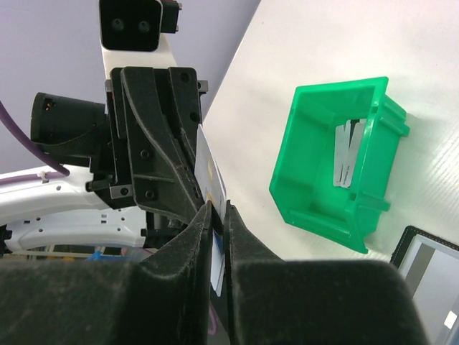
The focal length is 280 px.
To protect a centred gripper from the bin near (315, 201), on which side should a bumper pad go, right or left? Right
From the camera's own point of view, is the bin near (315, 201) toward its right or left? Right
